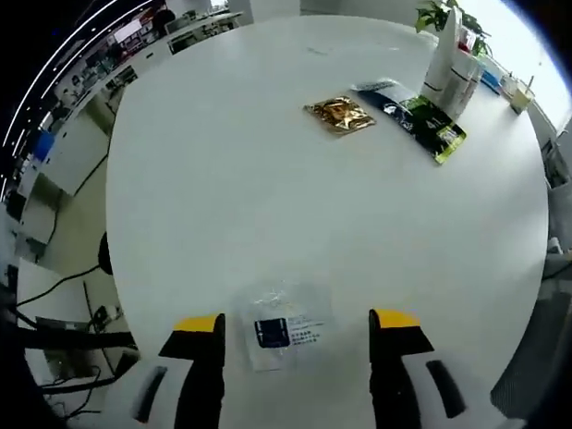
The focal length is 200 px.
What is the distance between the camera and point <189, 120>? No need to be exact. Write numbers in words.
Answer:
Two hundred thirteen millimetres
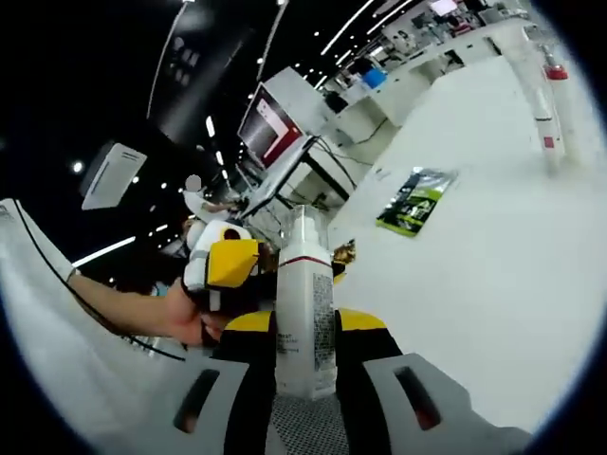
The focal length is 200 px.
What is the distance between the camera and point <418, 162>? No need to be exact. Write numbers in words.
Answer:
Three hundred eighty-three millimetres
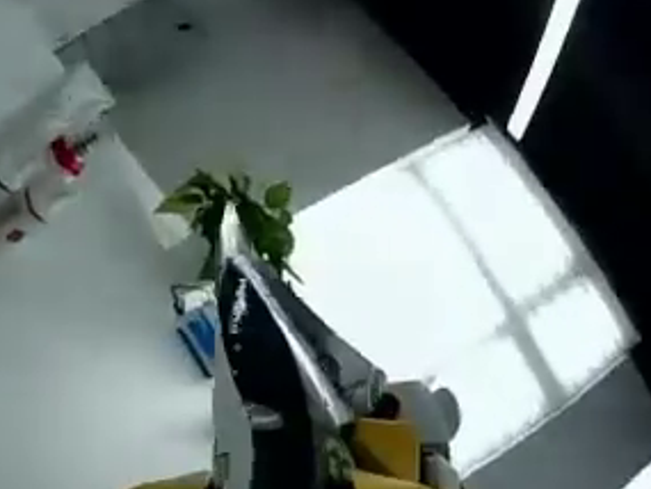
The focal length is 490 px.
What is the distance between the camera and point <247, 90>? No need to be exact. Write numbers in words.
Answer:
Two thousand nine hundred thirty-four millimetres
